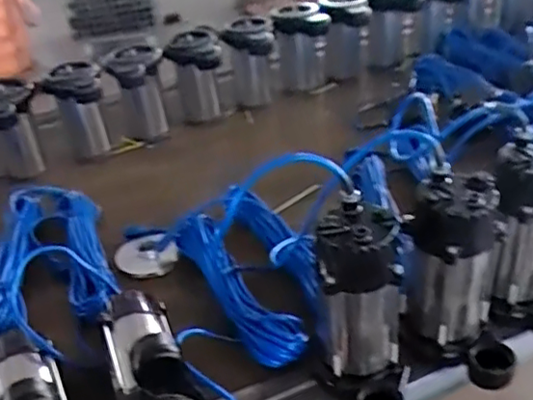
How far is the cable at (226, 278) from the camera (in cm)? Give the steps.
Endpoints: (200, 211), (299, 359)
Actual size: about 26.9 cm
Size in the image = sqrt((299 - 200)^2 + (359 - 211)^2) = 178 px
Focal length: about 610 px
Depth = focal length * actual size / size in the image = 610 * 26.9 / 178 = 92.2 cm
